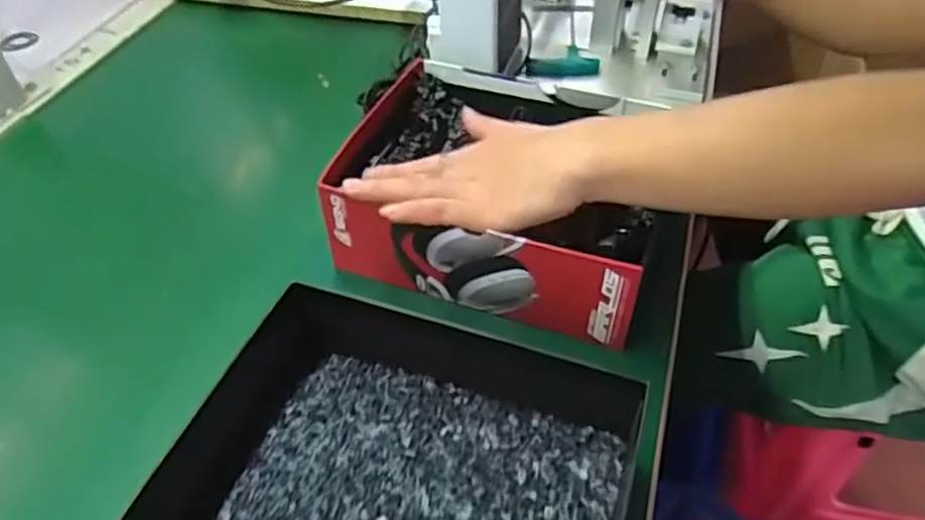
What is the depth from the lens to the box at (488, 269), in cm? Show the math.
Edge pixels: (321, 175), (644, 272)
Real size across the view ≈ 27.0 cm
Apparent size = √((644 - 321)² + (272 - 175)²) = 337 px
Focal length ≈ 690 px
Depth = focal length · real size / apparent size = 690 · 27.0 / 337 = 55.3 cm
